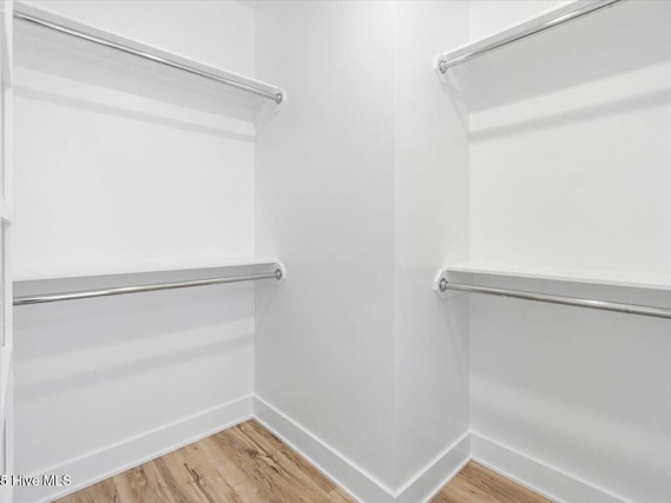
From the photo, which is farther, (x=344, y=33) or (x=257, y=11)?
(x=257, y=11)

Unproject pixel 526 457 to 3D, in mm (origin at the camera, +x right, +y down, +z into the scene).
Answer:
(761, 820, 1327)

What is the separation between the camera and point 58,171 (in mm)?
1287

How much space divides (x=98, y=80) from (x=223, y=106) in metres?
0.52

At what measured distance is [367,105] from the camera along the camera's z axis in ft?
4.10

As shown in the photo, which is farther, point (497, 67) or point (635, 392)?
point (497, 67)

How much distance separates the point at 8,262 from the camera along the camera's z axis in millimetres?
826

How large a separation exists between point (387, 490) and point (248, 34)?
2.21 meters

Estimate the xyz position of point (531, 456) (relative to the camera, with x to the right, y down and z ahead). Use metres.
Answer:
(0.78, 0.81, 1.32)

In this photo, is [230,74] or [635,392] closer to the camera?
[635,392]

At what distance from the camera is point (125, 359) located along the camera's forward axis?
4.79ft

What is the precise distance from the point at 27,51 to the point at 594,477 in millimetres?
2521

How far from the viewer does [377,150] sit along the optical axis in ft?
3.97

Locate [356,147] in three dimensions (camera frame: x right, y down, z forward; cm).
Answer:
(8, -40, 129)

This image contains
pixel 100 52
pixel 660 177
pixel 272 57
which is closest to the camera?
pixel 660 177

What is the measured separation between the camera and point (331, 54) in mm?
1390

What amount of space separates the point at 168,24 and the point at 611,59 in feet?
5.86

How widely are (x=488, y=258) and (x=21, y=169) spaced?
1.81 m

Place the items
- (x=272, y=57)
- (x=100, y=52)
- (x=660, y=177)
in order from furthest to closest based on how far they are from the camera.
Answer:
(x=272, y=57) → (x=100, y=52) → (x=660, y=177)

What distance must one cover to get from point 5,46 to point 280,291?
123 cm

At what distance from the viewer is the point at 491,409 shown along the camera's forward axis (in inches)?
57.1

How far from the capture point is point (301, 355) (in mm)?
1559

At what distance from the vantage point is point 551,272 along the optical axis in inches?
43.7
